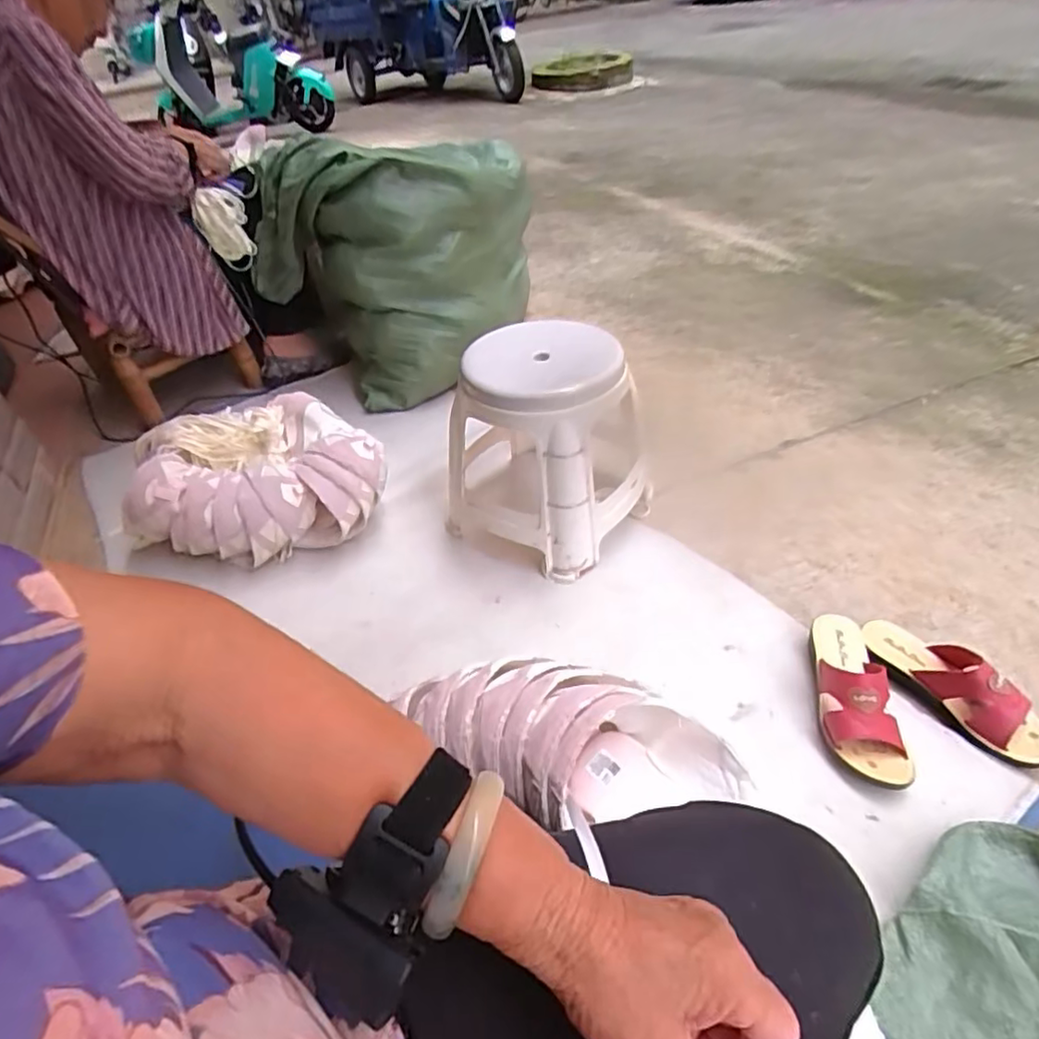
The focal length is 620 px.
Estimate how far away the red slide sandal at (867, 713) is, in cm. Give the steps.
Opposite edges: (828, 614), (878, 785)
Actual size ≈ 22.0 cm
Apparent size = √((878 - 828)² + (785 - 614)²) = 178 px
Distance from the camera = focal length × actual size / apparent size = 620 × 22.0 / 178 = 76.6 cm
